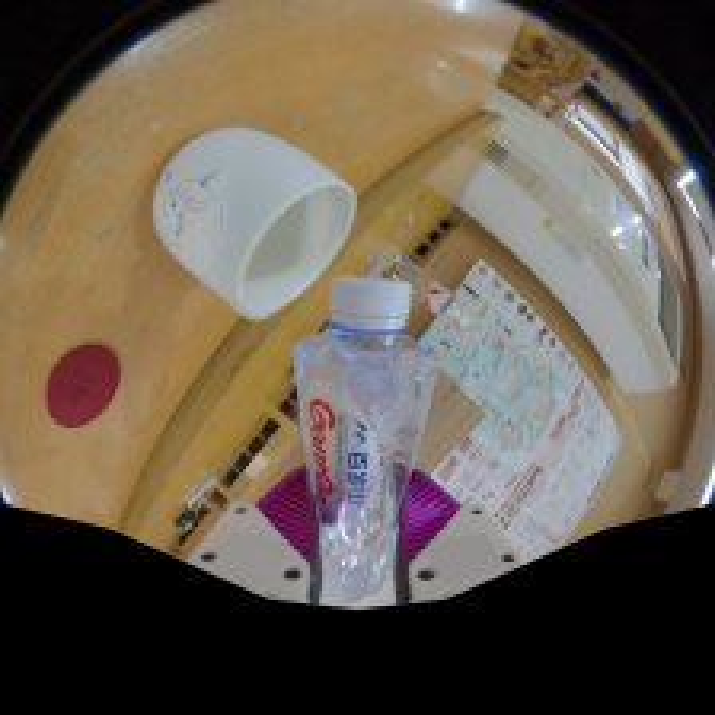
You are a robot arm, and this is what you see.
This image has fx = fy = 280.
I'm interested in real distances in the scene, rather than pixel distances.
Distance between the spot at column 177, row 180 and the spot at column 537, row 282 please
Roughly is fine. 108 centimetres
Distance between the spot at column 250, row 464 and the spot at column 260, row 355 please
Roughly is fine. 59 centimetres
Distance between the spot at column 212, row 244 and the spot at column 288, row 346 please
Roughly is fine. 33 centimetres
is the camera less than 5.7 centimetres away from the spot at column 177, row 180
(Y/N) N
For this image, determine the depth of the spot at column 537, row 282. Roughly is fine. 84 centimetres
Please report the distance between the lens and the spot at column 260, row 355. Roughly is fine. 35 centimetres
